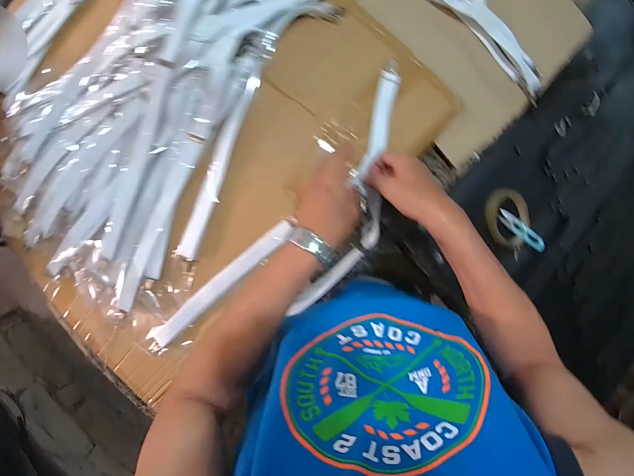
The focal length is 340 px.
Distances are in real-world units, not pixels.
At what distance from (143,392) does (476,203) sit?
0.718m

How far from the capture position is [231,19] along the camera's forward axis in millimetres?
399

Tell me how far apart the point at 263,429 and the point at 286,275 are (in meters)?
0.174

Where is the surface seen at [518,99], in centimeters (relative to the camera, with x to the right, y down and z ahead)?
(37.1, -25.3, 50.9)

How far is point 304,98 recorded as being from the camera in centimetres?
48.9

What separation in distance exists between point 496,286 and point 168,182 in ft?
1.535

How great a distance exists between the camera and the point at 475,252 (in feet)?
1.177

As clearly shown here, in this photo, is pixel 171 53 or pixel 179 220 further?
pixel 179 220

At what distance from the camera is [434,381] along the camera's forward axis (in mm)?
277

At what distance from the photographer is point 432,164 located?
538 mm

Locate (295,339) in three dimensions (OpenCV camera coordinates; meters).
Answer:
(-0.022, 0.107, 0.349)

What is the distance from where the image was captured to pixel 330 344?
1.094 feet

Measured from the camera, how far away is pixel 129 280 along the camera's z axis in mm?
496

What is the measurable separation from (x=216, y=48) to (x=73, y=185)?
0.315 m

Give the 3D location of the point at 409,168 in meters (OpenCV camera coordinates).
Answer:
(0.117, -0.088, 0.415)

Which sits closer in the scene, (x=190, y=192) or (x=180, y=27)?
(x=180, y=27)

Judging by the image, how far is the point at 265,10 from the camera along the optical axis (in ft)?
1.377

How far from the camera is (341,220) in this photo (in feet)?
1.326

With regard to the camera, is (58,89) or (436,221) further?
(58,89)

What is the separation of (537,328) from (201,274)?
1.567 ft

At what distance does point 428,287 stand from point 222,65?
0.504 meters
